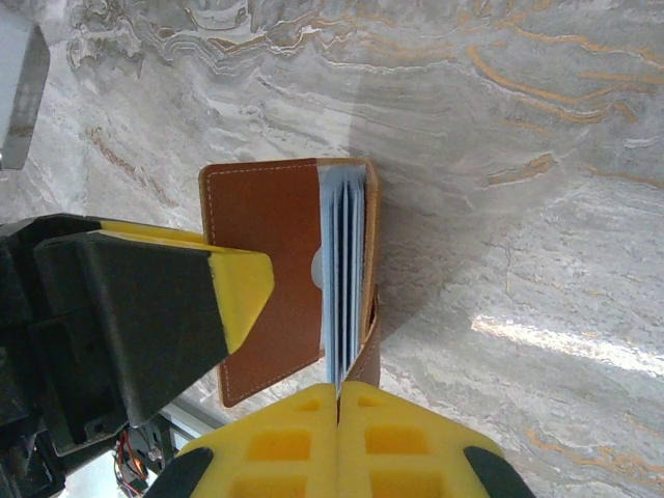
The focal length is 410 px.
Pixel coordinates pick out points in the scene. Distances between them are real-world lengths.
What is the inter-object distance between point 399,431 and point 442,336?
0.12 metres

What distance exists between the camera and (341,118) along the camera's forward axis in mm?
190

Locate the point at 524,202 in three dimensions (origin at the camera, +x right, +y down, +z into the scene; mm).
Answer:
(73, -18, 153)

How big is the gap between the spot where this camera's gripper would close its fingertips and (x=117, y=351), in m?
0.07

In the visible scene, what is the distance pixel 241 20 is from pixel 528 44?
0.14 m

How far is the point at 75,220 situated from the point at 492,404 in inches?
7.50

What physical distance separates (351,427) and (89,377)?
0.09 m

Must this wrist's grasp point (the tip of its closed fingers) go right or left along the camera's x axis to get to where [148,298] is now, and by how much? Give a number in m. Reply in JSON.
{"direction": "left", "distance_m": 0.056}

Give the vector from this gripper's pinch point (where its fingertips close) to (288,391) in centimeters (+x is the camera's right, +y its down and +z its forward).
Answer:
(-3.0, 5.7, 17.0)

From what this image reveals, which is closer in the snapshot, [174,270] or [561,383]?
[174,270]

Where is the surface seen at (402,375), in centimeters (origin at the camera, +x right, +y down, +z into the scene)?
(3.5, 6.4, 20.7)

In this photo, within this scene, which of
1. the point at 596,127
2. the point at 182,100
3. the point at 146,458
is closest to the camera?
the point at 596,127

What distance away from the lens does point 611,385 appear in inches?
5.97

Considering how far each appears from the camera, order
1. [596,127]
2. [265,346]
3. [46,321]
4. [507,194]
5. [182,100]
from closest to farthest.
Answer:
[46,321] → [596,127] → [507,194] → [265,346] → [182,100]

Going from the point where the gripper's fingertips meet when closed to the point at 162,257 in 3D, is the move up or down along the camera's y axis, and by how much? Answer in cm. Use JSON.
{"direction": "up", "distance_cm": 3.3}

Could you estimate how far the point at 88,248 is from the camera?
0.11 metres

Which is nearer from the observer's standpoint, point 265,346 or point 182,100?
point 265,346

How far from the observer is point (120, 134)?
302 millimetres

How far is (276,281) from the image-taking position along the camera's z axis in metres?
0.17

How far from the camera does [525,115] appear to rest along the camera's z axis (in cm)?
14.6

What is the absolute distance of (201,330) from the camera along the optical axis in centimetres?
13.2

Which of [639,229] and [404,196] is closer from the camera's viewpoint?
[639,229]

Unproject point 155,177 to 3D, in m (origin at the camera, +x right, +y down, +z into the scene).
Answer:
(-0.128, -0.051, 0.290)

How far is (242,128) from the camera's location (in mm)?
228

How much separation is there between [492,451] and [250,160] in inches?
7.90

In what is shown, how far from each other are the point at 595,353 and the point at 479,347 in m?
0.04

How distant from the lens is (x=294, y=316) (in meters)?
0.19
